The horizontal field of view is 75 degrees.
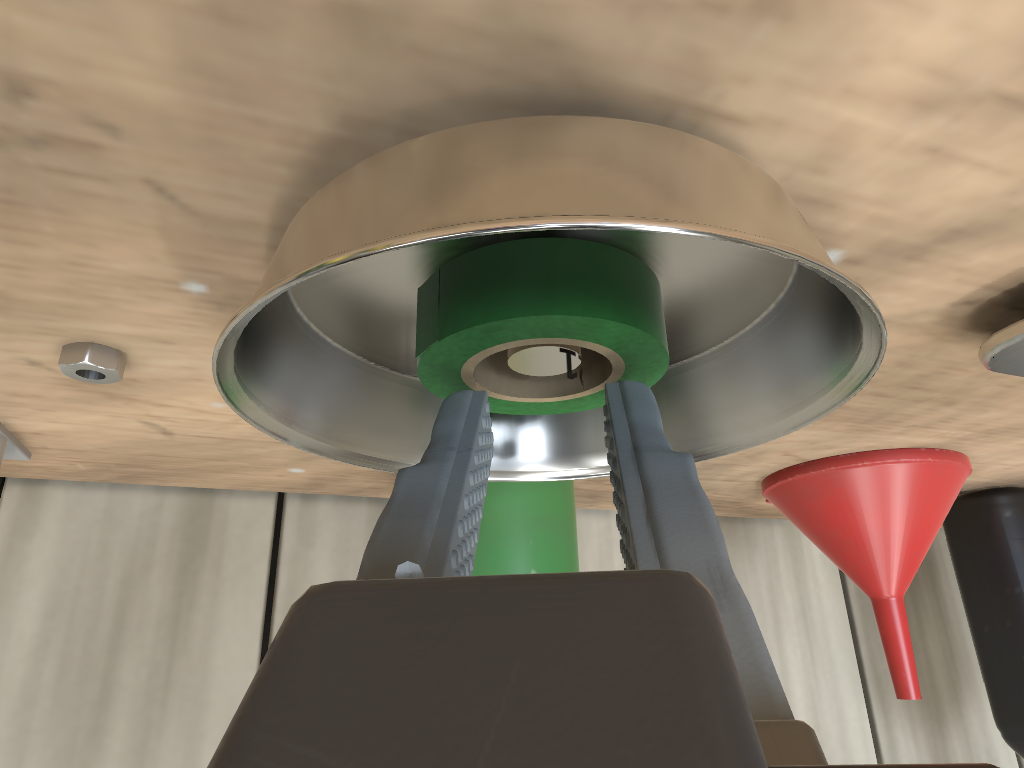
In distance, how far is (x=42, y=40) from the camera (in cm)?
11.3

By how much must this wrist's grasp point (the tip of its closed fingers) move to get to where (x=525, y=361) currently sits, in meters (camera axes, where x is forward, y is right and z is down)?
(0.000, -0.006, -0.014)

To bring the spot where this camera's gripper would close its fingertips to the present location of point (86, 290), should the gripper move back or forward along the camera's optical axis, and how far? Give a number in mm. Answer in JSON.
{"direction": "forward", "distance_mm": 21}

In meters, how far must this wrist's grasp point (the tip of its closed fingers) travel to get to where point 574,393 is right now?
0.016

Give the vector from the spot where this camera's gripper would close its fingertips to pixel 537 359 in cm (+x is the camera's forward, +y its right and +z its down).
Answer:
(-0.1, -0.3, -1.4)

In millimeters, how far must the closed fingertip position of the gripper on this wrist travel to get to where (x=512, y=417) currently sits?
65

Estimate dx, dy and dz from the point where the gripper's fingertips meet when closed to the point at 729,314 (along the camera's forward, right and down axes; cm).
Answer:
(1.7, 5.1, -2.7)

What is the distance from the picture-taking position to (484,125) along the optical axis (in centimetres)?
11.6

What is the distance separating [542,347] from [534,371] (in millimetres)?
15

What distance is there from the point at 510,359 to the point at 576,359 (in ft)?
0.054

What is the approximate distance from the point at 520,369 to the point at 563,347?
1.6cm

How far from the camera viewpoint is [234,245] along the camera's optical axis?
0.170m

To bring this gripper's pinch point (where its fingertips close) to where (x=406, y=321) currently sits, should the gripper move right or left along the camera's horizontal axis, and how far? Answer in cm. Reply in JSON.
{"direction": "left", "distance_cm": 3.8}

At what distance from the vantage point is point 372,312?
18.0 centimetres

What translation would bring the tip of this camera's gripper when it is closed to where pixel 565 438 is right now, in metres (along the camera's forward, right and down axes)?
(0.063, 0.010, 0.011)

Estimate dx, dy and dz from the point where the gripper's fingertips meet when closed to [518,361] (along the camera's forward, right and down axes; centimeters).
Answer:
(0.0, -0.7, -1.4)

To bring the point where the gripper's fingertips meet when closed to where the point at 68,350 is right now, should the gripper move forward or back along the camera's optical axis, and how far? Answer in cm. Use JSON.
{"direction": "forward", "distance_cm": 5.0}

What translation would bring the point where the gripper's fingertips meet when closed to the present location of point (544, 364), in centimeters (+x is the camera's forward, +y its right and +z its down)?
(0.2, -0.1, -1.3)

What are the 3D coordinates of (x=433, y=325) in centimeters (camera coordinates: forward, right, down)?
(15.2, -1.8, -1.3)

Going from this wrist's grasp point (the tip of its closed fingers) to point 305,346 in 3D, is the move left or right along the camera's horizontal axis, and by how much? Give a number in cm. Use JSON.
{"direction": "left", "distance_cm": 6.6}
